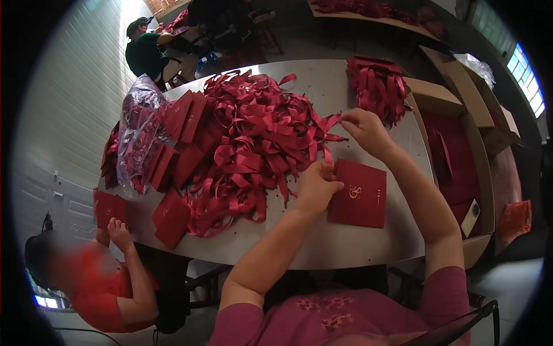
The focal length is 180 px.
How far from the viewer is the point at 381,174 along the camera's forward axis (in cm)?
38.6

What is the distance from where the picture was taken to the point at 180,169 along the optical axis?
0.450 m

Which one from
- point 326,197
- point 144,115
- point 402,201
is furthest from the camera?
point 144,115

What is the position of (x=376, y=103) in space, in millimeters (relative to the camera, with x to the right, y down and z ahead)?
(255, -219, 403)

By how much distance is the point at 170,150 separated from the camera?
44.8cm

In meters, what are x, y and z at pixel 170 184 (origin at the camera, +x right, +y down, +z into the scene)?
(-0.344, 0.005, 0.460)

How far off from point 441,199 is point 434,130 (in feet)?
1.406

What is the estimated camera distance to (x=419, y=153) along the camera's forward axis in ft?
1.273

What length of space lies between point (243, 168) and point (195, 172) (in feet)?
0.504

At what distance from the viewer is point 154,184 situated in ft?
1.476

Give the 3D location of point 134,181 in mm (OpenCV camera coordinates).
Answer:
(-561, -6, 495)

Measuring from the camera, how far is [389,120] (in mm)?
428

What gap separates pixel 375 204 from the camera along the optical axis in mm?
367

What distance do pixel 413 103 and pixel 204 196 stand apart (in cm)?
74.7

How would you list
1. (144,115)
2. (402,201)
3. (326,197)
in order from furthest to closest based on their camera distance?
(144,115) → (402,201) → (326,197)

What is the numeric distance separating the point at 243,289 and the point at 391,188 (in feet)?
1.323

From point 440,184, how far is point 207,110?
723mm

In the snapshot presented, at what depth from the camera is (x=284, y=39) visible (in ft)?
4.967

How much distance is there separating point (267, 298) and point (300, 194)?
10.12 inches

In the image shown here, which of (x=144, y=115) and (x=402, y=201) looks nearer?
(x=402, y=201)

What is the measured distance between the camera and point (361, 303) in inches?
10.27

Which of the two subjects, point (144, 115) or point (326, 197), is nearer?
point (326, 197)
